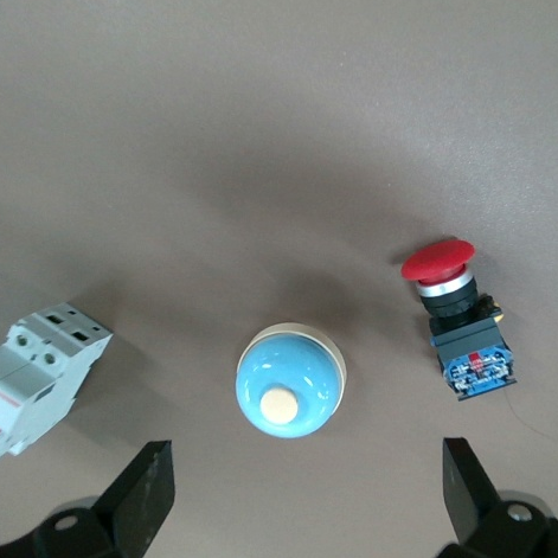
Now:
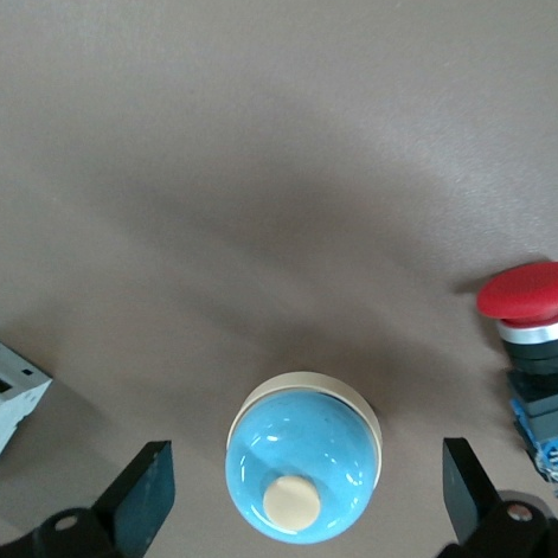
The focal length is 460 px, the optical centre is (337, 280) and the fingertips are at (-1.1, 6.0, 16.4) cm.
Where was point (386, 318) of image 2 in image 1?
[344, 281]
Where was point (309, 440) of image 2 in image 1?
[292, 366]
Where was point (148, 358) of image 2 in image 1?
[180, 315]
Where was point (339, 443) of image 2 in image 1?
[313, 370]
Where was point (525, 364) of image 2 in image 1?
[432, 310]
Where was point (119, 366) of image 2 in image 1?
[159, 322]
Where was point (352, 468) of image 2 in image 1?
[321, 387]
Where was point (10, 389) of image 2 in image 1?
[87, 339]
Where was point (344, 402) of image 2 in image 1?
[316, 342]
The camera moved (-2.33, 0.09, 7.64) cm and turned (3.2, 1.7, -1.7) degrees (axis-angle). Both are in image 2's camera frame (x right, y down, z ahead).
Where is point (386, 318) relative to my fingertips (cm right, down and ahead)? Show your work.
Same point in image 1: (344, 281)
Lens distortion: small
Corrected for the turn = (344, 281) rotated by (-3.2, -1.7, 1.7) degrees = (330, 307)
Shift in x = 330 - 386 = -56 px
Pixels from centre = 330 - 337 = -7 px
Depth = (focal length * move right - pixels from centre * move ahead) / shift = (460 * (-2.33) - (-7) * 7.64) / (-56) = (-1071.8 - (-53.48)) / (-56) = -1018.32 / (-56) = 18.2 cm
Right of the camera = (x - centre x) * depth / focal length = (386 - 337) * 18.2 / 460 = 1.9 cm
Down from the camera = (y - centre y) * depth / focal length = (318 - 280) * 18.2 / 460 = 1.5 cm
From the fingertips = (right, down, depth) - fingertips = (1.9, 1.5, 18.2) - (-1.1, 6.0, 16.4) = (3.0, -4.5, 1.8) cm
Would closing now pinch that exact spot? no
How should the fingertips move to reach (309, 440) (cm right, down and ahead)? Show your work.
Same point in image 1: (292, 366)
Lens distortion: small
Corrected for the turn = (292, 366) rotated by (-3.2, -1.7, 1.7) degrees = (275, 392)
Shift in y = 392 - 440 = -48 px
Pixels from centre = 392 - 280 = 112 px
Depth = (focal length * move down - pixels from centre * move ahead) / shift = (460 * 0.09 - 112 * 7.64) / (-48) = (41.4 - 855.68) / (-48) = -814.28 / (-48) = 17.0 cm
Right of the camera = (x - centre x) * depth / focal length = (309 - 337) * 17.0 / 460 = -1.0 cm
Down from the camera = (y - centre y) * depth / focal length = (440 - 280) * 17.0 / 460 = 5.9 cm
From the fingertips = (right, down, depth) - fingertips = (-1.0, 5.9, 17.0) - (-1.1, 6.0, 16.4) = (0.1, -0.1, 0.6) cm
Would closing now pinch that exact spot? maybe
